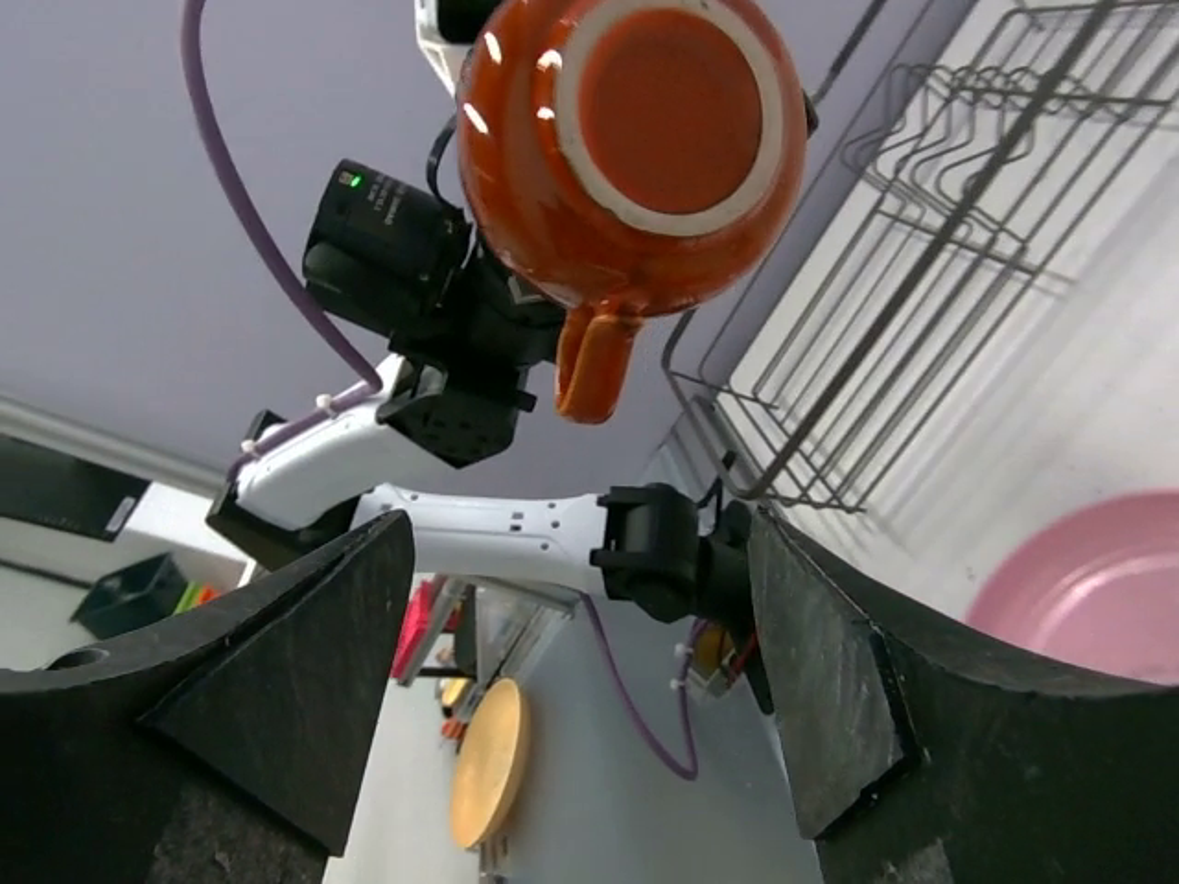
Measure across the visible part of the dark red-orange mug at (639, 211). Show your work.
Real size ~ 7.3 cm
Opposite edges: (472, 211), (789, 211)
Apparent size = 789 - 472 = 317 px
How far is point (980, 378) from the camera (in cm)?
47.8
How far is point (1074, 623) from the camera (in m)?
0.36
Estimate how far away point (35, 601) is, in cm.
277.8
